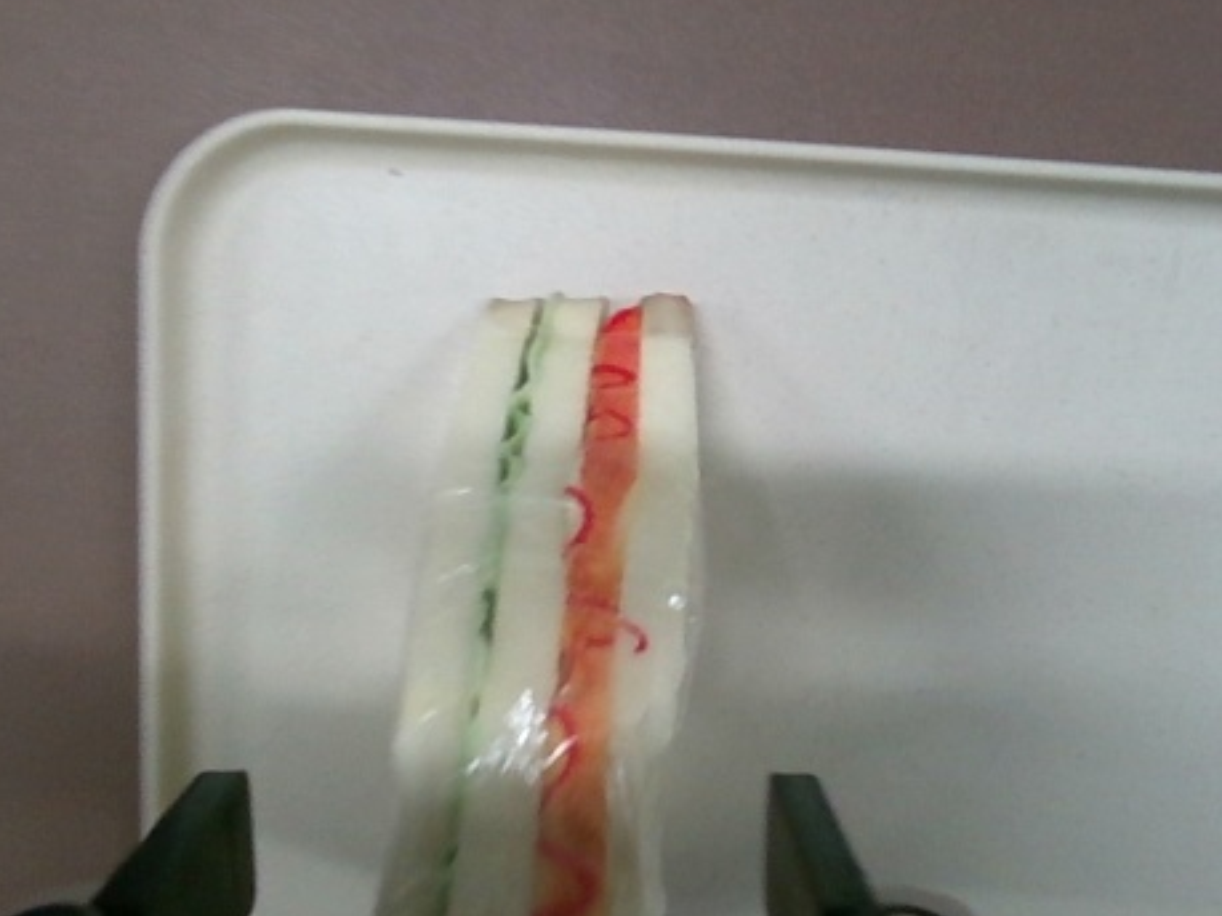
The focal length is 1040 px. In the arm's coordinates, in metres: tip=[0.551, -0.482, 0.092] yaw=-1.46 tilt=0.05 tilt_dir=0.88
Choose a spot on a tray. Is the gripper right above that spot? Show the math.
Tray: pixel (1074, 438)
Going straight down, the gripper lands at: (516, 802)
Gap right in the picture: about 0.121 m
Gap up in the picture: about 0.050 m
Picture right, in the arm's axes = (cos(yaw), sin(yaw)) = (cos(-1.46), sin(-1.46)) = (0.111, -0.994)
Picture up, in the arm's axes = (-sin(yaw), cos(yaw)) = (0.994, 0.111)
Move = gap right * picture right + gap up * picture up = 0.121 * (0.111, -0.994) + 0.050 * (0.994, 0.111) = (0.063, -0.115) m
Target = tip + move = (0.551, -0.482) + (0.063, -0.115) = (0.614, -0.597) m
Distance to move = sqrt(0.063^2 + (-0.115)^2) = 0.131 m
Lined up (within 0.02 m)? 0.131 >= 0.02, so no
